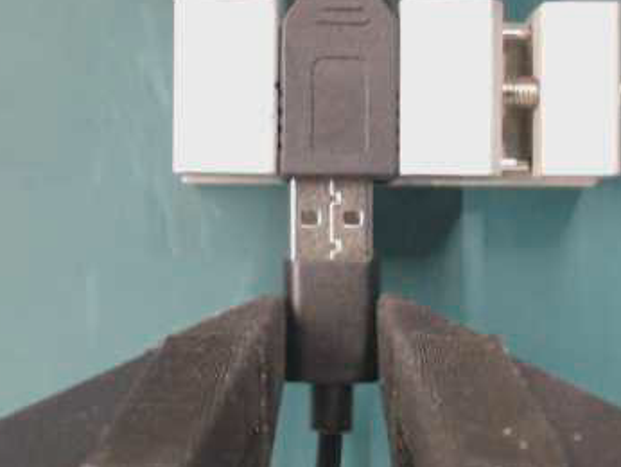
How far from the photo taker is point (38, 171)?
183 mm

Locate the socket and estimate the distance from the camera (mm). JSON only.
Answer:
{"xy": [336, 72], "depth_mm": 171}

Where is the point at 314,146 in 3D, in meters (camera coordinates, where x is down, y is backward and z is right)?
(-0.013, -0.170, 0.001)

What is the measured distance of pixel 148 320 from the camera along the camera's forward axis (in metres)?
0.18

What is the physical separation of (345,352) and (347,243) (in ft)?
0.05

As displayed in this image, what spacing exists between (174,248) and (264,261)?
0.046 ft

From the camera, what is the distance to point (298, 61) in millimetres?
168

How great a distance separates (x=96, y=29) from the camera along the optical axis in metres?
0.18

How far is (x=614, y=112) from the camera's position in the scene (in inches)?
6.46

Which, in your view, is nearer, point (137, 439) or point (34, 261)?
point (137, 439)

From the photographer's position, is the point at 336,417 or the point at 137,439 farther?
the point at 336,417

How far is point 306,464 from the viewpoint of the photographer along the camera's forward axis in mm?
181

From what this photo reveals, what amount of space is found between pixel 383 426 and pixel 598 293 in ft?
0.13

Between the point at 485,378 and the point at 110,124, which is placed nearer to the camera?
the point at 485,378

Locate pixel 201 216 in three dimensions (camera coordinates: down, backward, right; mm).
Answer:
(-3, -184, -17)

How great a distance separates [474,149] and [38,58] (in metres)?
0.07

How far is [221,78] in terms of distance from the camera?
0.519 feet

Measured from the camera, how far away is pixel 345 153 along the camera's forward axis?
17.0cm
